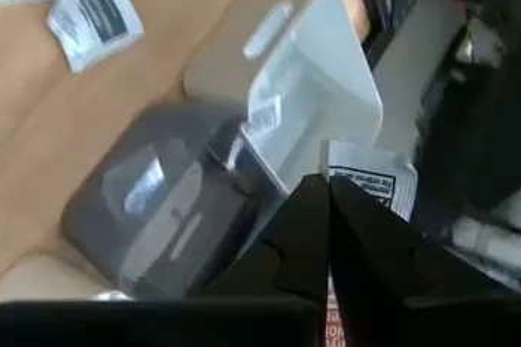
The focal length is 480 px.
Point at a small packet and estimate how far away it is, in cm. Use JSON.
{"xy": [96, 27], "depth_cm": 31.3}
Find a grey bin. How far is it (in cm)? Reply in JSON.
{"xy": [165, 206], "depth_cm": 39.8}
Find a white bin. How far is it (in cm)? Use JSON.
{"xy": [295, 66], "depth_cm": 49.7}
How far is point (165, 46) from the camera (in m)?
0.37
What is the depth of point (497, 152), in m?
0.12
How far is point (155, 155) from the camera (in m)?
0.38
